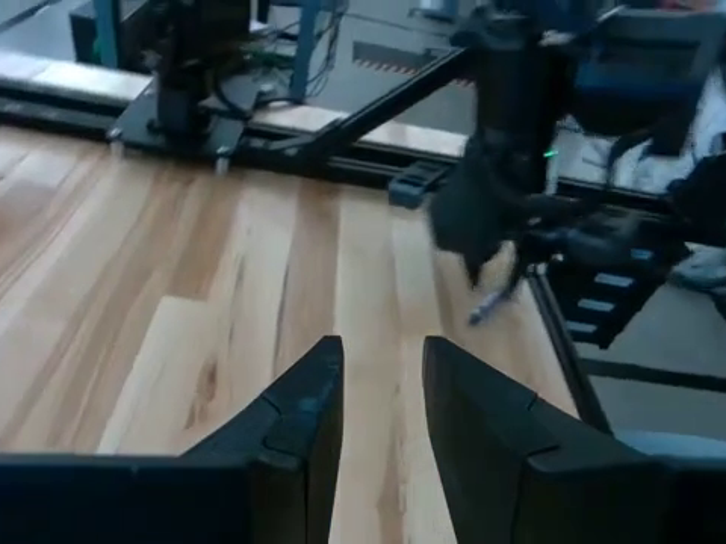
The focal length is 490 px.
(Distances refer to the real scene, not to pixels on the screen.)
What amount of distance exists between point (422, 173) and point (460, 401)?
1.143 ft

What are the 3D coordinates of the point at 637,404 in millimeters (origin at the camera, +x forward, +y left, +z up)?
(1521, -840, -406)

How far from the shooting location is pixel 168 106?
48.2 cm

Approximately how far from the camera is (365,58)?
3476 millimetres

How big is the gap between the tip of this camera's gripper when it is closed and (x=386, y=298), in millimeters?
305

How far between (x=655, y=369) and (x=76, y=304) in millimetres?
1788

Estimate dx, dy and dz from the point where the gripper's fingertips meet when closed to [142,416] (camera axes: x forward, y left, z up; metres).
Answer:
(0.181, 0.139, -0.068)

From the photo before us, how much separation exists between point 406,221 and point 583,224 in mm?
201

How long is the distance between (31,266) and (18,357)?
0.09m

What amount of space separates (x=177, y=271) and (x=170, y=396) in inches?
4.63

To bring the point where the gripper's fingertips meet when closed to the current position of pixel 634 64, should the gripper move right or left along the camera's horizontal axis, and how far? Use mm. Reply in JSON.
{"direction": "right", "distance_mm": 142}

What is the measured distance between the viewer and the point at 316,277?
1.365ft

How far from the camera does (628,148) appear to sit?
29.6 cm

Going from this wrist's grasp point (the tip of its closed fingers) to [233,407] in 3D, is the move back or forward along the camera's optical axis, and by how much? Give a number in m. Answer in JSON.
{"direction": "forward", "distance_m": 0.199}

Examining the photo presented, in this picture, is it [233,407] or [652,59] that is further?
[233,407]

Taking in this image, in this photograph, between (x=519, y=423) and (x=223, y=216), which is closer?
(x=519, y=423)

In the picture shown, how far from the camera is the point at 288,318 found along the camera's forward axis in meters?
0.38

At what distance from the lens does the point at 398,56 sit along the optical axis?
3.58 meters

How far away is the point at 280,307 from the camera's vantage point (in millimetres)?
382

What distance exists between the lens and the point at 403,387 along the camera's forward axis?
0.35 metres

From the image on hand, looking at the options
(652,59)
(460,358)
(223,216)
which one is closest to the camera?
(460,358)

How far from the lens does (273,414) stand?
2.66 inches

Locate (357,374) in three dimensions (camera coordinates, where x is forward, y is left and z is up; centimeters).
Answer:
(34.9, 0.4, -7.3)

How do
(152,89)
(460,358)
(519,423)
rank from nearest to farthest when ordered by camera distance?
(519,423) < (460,358) < (152,89)

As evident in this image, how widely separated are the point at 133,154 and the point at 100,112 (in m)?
0.08

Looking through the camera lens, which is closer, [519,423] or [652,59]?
[519,423]

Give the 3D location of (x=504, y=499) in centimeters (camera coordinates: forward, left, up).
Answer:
(6.7, -1.9, -3.1)
